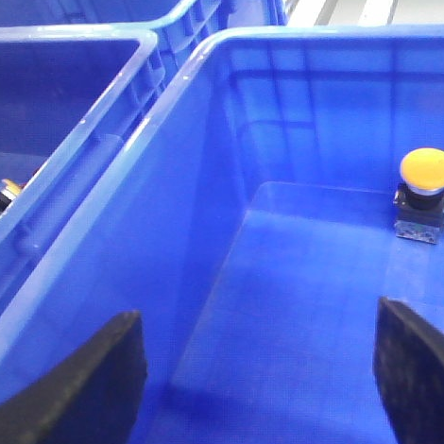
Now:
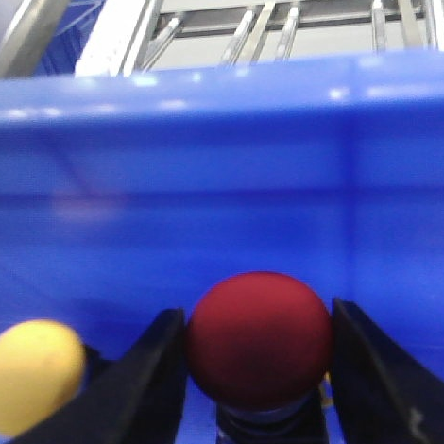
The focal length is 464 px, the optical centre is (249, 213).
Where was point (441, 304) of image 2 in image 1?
out of view
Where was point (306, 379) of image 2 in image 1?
moved
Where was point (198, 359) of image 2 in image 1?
moved
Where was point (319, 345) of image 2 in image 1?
moved
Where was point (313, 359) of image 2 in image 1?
moved
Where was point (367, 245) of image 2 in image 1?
out of view
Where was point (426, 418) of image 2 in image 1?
on the gripper
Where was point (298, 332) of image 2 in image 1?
out of view
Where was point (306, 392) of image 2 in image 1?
moved
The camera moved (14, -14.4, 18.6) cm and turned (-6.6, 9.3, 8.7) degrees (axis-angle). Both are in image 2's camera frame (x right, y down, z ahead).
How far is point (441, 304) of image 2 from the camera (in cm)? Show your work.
Same point in image 1: out of view, so can't triangulate
Depth by eye ≈ 18.0 cm
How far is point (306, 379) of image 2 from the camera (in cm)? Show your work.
Same point in image 1: it moved, so can't triangulate
Depth by eye ≈ 10.7 cm
